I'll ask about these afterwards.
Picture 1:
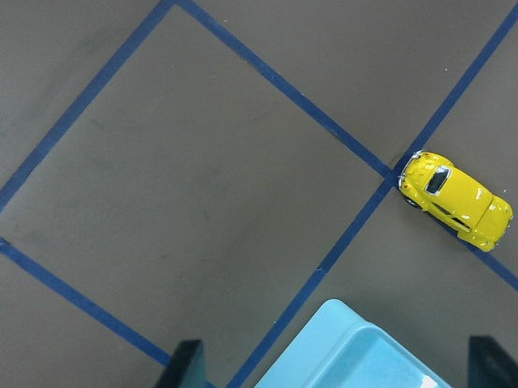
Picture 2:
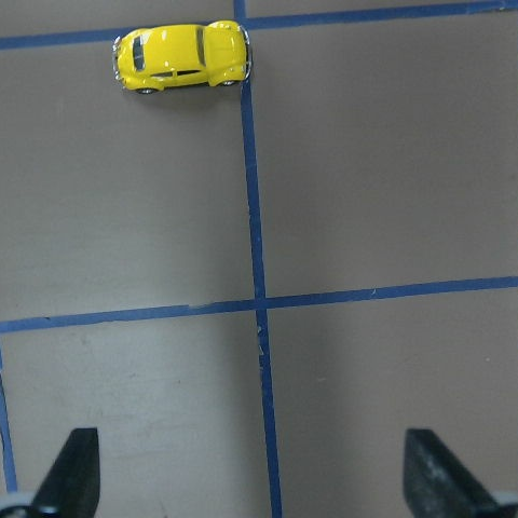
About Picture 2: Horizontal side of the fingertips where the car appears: left
